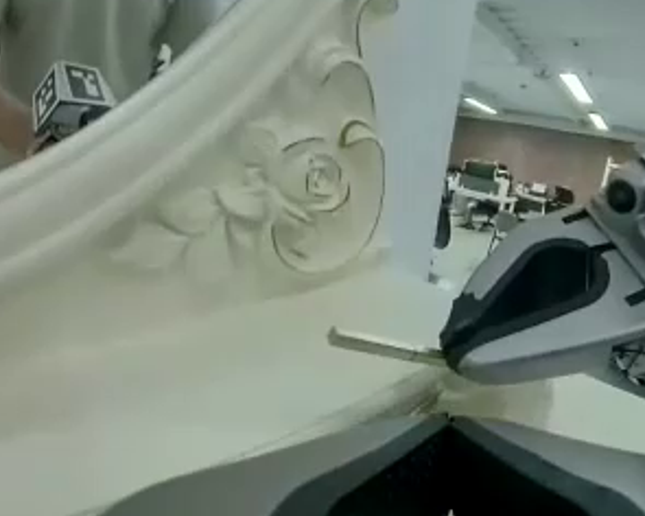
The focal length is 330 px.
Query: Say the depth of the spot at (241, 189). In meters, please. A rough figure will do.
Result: 0.24
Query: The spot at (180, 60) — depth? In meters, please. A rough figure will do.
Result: 0.19
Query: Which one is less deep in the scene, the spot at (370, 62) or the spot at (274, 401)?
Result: spot at (274, 401)
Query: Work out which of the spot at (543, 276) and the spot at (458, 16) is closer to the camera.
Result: spot at (543, 276)
